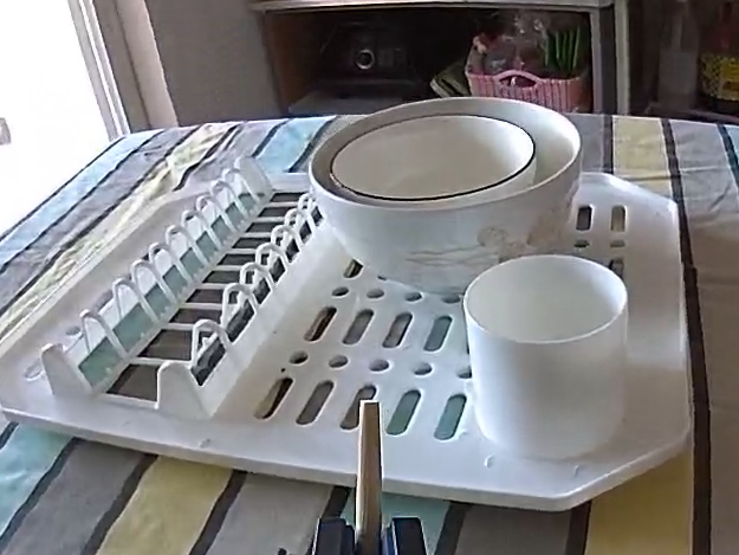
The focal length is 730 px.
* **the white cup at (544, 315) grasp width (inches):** 2.4
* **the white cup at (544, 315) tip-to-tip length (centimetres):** 8.8
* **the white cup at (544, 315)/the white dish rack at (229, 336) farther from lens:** white dish rack
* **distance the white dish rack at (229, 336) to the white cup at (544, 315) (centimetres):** 18.5
